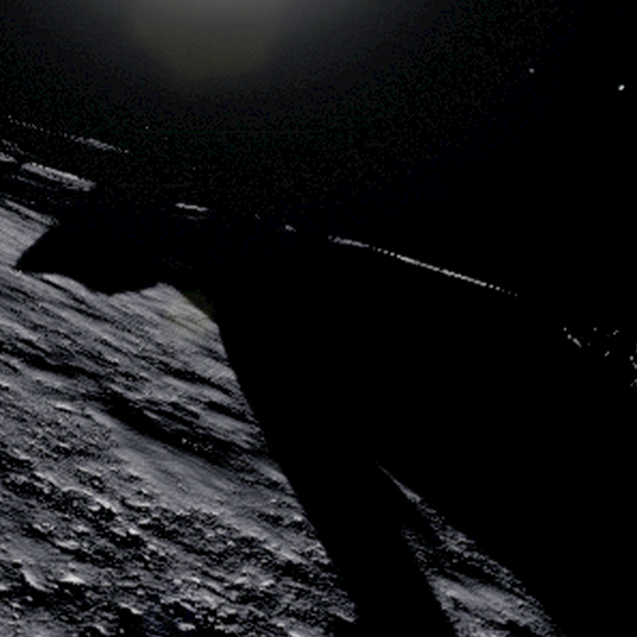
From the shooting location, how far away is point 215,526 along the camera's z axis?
5145 millimetres

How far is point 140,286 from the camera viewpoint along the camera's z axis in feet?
46.3

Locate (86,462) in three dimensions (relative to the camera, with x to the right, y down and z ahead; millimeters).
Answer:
(-1840, 1138, 5120)

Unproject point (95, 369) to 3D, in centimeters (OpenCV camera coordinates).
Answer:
(-254, 59, 750)

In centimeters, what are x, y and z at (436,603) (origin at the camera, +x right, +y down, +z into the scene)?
(99, 246, 585)

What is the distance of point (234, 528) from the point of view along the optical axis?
528 centimetres

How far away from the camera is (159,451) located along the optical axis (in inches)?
240

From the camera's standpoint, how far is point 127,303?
11.8 meters

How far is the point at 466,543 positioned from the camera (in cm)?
791

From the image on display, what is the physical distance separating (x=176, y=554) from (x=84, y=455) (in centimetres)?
132

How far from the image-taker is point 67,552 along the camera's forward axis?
379 cm

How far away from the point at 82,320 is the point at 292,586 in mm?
5857

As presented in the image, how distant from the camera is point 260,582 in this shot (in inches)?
183

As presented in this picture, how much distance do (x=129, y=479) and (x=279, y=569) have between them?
1.38 m

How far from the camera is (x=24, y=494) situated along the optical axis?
4183 millimetres
